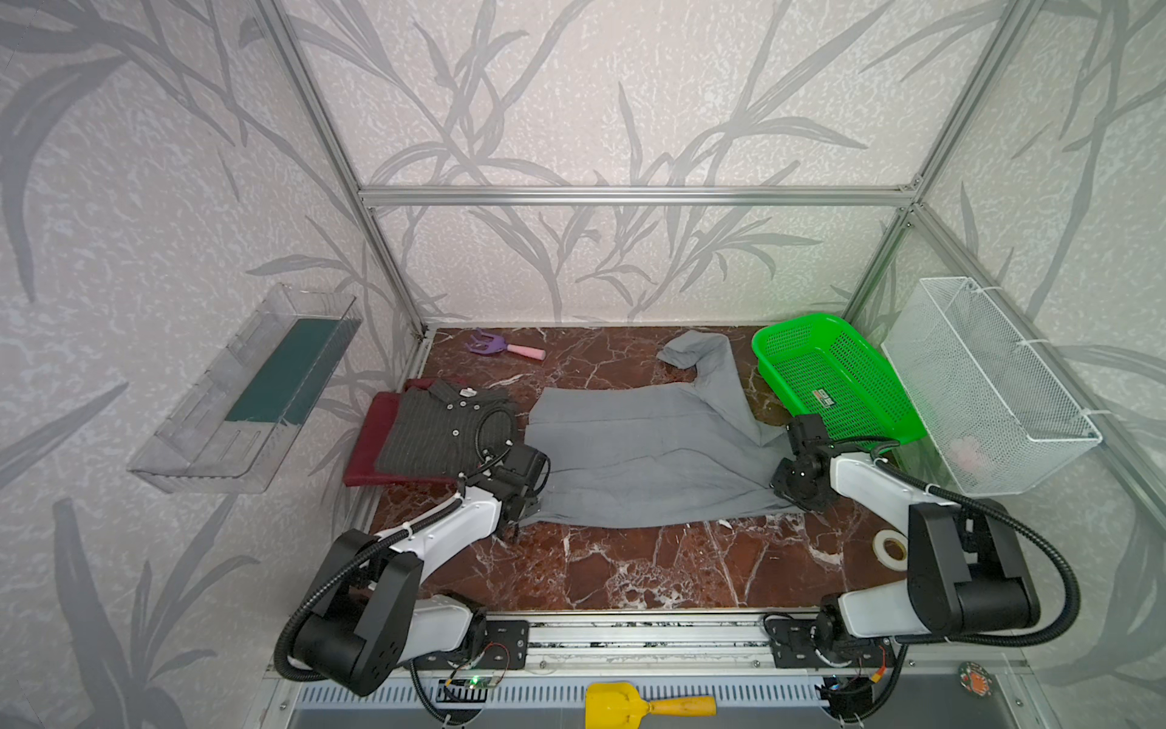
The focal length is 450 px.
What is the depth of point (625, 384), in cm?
112.0
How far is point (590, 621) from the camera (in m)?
0.792
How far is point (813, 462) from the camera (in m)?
0.687
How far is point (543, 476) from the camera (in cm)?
78.2
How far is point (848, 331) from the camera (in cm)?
111.5
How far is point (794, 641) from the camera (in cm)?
75.4
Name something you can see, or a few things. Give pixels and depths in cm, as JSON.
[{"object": "aluminium base rail", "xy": [650, 642], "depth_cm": 77.2}, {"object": "purple pink toy rake", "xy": [498, 345], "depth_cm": 120.5}]
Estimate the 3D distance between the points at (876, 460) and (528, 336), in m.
0.887
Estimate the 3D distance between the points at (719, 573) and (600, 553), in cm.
22.5
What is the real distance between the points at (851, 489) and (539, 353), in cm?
78.3
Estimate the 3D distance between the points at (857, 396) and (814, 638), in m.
0.577
